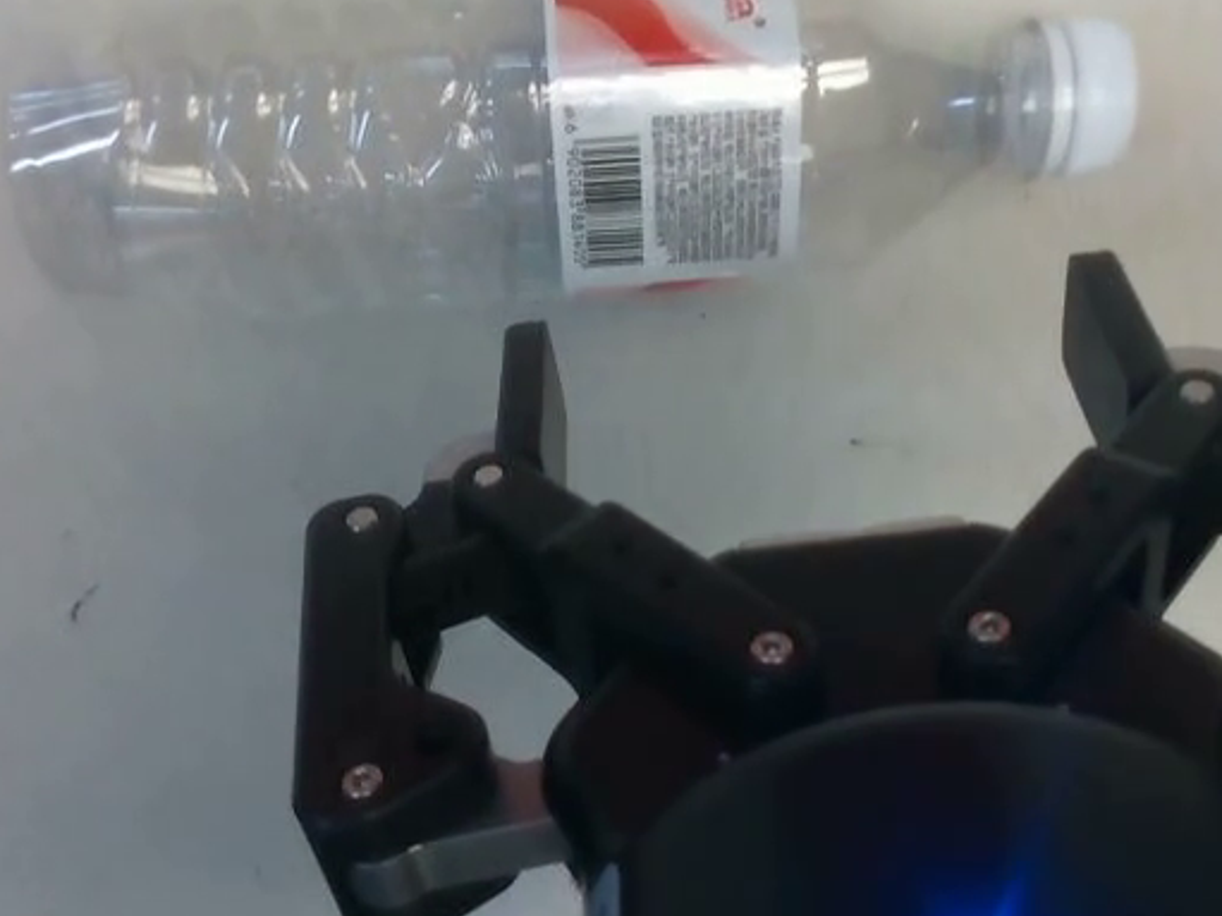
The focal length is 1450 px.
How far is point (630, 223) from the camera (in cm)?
29.0
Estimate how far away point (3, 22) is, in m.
0.321
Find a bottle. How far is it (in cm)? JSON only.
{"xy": [558, 147], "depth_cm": 28.1}
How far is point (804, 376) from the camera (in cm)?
38.8
